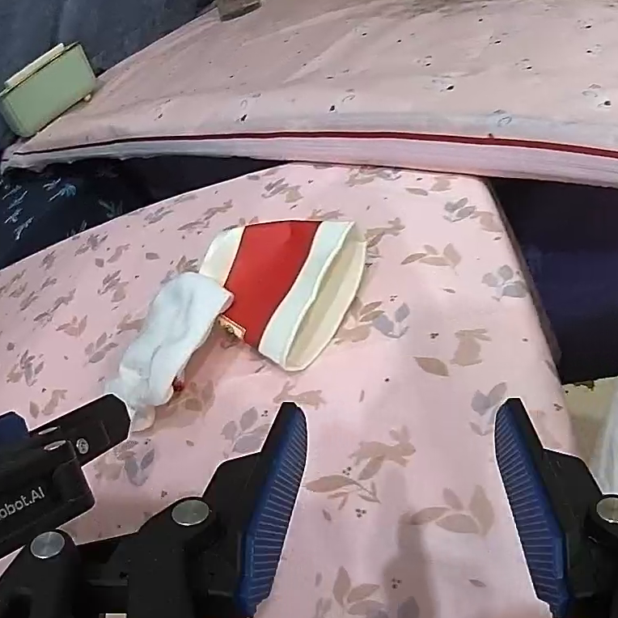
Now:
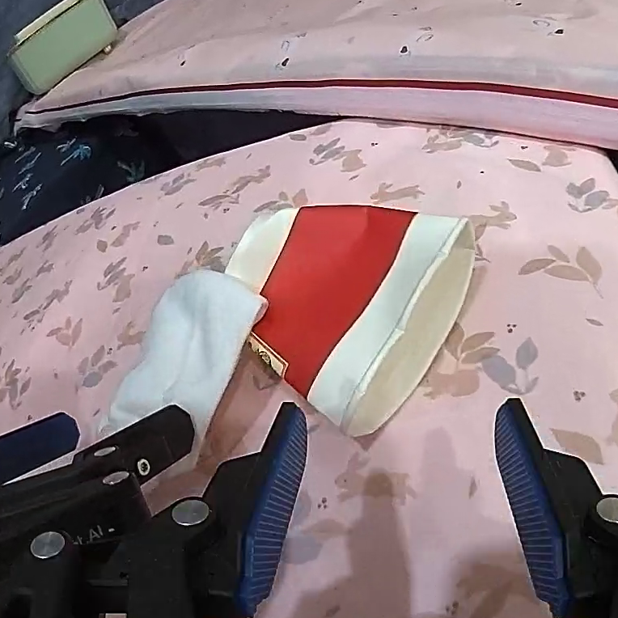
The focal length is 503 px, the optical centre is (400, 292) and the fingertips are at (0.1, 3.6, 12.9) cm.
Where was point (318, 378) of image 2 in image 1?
[264, 336]
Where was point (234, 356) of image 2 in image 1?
[207, 330]
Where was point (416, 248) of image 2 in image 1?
[321, 245]
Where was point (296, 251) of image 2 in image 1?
[245, 254]
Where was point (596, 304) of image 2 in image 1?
[453, 280]
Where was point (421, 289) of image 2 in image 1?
[326, 271]
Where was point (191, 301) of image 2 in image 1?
[178, 293]
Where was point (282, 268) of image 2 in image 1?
[237, 267]
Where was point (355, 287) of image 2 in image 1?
[283, 275]
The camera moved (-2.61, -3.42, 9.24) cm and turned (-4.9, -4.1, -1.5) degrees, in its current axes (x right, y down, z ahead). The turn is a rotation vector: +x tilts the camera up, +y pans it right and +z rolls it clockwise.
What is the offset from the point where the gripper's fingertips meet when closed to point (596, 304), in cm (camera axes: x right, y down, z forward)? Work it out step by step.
In image 1: (453, 280)
Lens distortion: too large to triangulate
Depth ≈ 18.5 cm
Right of the camera ≈ 7.6 cm
Down from the camera ≈ 0.5 cm
Offset = (right, down, depth) - fingertips = (7.6, 0.5, 18.5) - (0.1, 3.6, 12.9) = (7.5, -3.1, 5.6) cm
Between the fingers? no
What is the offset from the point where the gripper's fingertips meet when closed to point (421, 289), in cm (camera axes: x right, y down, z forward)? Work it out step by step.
In image 1: (326, 271)
Lens distortion: small
Corrected for the turn = (326, 271) rotated by (4.9, 4.1, 1.5) degrees = (363, 227)
Parallax in y = 227 - 289 = -62 px
Pixels from centre = 227 - 292 = -65 px
Depth = (focal length × move down - pixels from centre × move ahead) / parallax = (503 × (-3.42) - (-65) × 9.24) / (-62) = (-1720.26 - (-600.6)) / (-62) = -1119.66 / (-62) = 18.1 cm
Right of the camera = (x - centre x) × depth / focal length = (421 - 400) × 18.1 / 503 = 0.8 cm
Down from the camera = (y - centre y) × depth / focal length = (289 - 292) × 18.1 / 503 = -0.1 cm
Offset = (right, down, depth) - fingertips = (0.8, -0.1, 18.1) - (0.1, 3.6, 12.9) = (0.7, -3.7, 5.2) cm
Between the fingers? no
